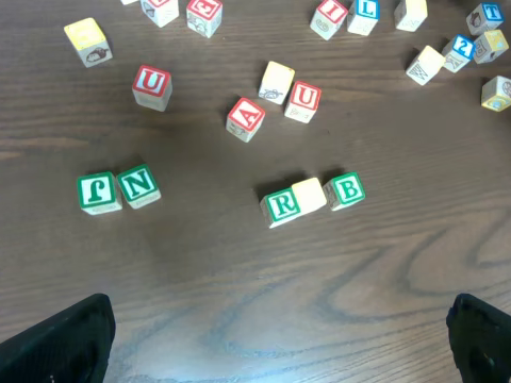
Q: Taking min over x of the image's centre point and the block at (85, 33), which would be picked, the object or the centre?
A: the object
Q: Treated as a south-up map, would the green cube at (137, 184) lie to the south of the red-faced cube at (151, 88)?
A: no
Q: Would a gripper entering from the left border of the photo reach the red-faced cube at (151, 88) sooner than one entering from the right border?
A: yes
